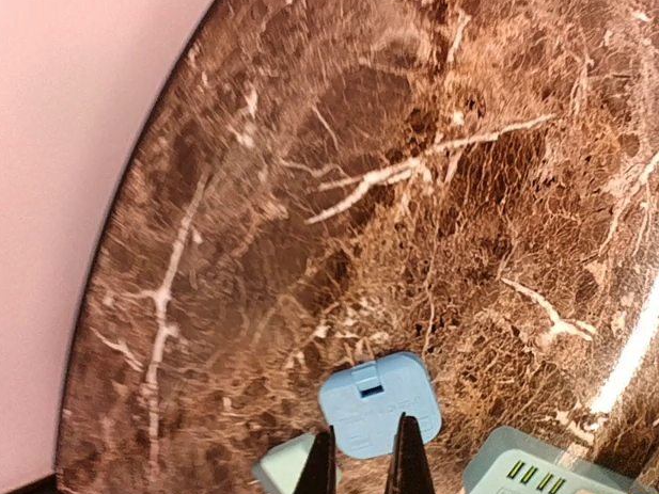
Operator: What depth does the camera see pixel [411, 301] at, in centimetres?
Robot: 20.9
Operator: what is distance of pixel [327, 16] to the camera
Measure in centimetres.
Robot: 23.3
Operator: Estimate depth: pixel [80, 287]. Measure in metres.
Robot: 0.309
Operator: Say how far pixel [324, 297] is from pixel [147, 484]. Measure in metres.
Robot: 0.259
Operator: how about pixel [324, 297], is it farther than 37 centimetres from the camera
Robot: No.
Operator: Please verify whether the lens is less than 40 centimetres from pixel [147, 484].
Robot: Yes.
